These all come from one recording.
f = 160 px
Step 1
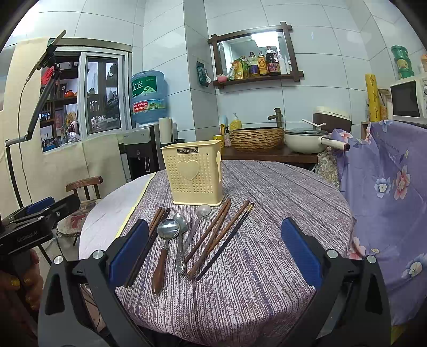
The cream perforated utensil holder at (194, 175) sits 0.39 m from the camera.
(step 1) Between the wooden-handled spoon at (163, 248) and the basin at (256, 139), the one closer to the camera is the wooden-handled spoon.
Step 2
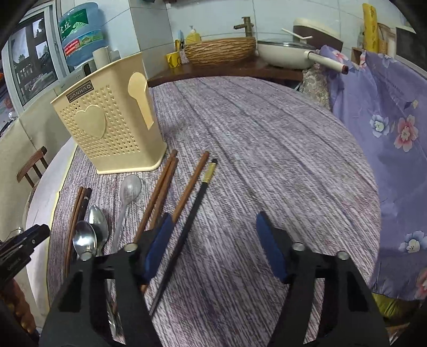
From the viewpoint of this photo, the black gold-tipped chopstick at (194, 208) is 0.17 m away.
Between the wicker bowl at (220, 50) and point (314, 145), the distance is 0.62 m.
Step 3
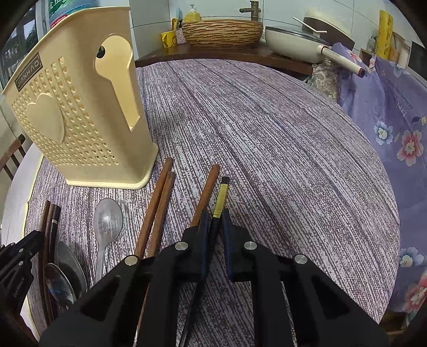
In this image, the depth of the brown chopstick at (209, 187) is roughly 0.14 m.
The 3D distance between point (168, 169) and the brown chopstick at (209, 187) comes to 0.04 m.
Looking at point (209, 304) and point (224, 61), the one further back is point (224, 61).
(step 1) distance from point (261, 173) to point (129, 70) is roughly 1.33 m
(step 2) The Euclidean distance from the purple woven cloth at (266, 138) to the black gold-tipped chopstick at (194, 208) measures 0.15 m.
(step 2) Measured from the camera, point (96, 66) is 0.52 m away.
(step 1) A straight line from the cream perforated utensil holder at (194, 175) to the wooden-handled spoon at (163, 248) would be 0.19 m long.
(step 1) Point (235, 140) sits 1.02 m from the camera.
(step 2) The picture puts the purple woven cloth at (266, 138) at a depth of 0.24 m.
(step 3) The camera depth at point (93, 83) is 0.06 m.
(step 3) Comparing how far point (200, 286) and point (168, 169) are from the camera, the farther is point (168, 169).
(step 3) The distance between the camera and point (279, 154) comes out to 0.17 m.
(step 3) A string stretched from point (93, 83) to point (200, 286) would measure 0.15 m.
